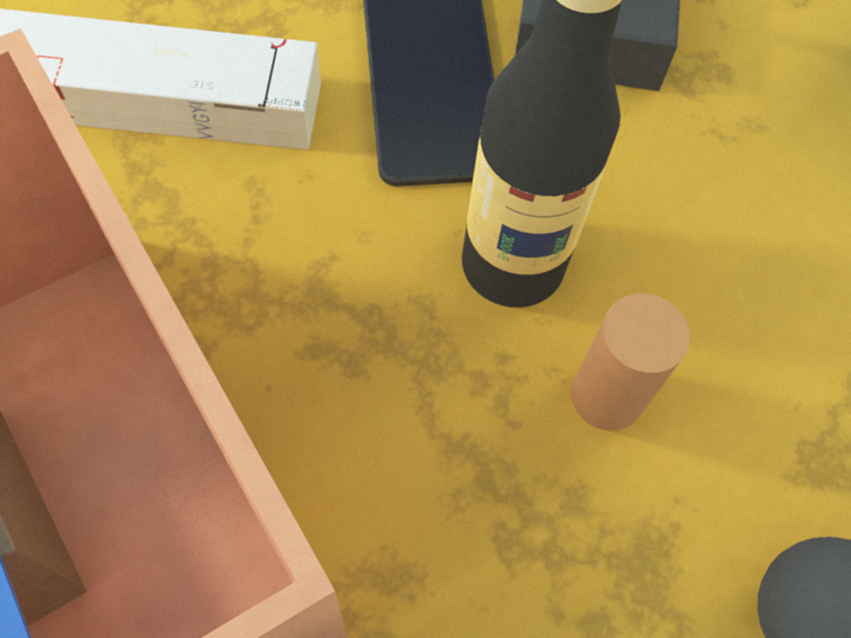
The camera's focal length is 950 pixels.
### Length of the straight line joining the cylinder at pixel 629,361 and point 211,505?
Roughly 21.7 centimetres.

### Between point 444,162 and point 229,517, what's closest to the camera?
Point 229,517, it seems.

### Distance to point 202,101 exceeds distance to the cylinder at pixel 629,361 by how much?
It's 10.7 centimetres farther away.

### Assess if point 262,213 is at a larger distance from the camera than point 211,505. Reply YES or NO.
YES

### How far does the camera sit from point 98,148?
Around 56.4 centimetres.

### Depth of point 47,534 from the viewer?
I'd estimate 43.5 centimetres.

